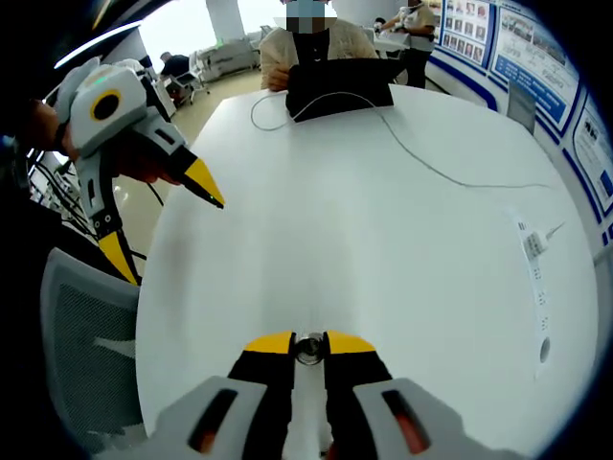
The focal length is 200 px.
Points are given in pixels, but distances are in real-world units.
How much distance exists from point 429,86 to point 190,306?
3.47 metres

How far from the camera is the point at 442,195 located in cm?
22.9

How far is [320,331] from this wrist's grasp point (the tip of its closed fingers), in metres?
0.05

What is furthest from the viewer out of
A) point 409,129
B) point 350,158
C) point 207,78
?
point 207,78

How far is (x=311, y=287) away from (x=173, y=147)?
0.18 m

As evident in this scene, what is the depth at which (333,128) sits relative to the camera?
309 millimetres

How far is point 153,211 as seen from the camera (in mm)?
1339

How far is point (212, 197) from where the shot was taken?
0.15m

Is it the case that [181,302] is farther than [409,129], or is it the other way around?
[409,129]

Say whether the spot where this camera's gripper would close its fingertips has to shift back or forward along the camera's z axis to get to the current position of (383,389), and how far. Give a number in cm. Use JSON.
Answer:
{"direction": "back", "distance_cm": 7.6}

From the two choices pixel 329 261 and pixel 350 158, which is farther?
pixel 350 158

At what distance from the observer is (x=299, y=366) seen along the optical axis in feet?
0.52

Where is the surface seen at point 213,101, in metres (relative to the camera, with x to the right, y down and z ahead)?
(-1.426, -2.001, 2.203)

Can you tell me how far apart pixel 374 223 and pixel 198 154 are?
1.096ft

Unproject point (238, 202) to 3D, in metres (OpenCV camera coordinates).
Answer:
(-0.094, -0.046, 0.250)

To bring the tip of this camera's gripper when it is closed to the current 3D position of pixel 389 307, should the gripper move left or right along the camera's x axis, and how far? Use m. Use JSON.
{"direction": "right", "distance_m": 0.071}

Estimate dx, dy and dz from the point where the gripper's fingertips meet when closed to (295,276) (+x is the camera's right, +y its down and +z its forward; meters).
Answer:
(-0.019, -0.023, 0.073)

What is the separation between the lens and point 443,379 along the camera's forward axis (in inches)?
5.16

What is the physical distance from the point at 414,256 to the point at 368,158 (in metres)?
0.15

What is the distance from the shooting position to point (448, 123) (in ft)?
1.04

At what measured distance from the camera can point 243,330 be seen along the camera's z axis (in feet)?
0.58

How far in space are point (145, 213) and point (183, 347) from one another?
5.967 ft

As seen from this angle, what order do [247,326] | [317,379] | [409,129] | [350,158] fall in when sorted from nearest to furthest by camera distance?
[317,379], [247,326], [350,158], [409,129]

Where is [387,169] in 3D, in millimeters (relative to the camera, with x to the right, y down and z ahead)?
(107, -95, 255)

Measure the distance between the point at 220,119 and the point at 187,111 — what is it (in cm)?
297.3

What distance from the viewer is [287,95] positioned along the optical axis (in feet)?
0.96

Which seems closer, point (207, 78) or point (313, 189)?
point (313, 189)
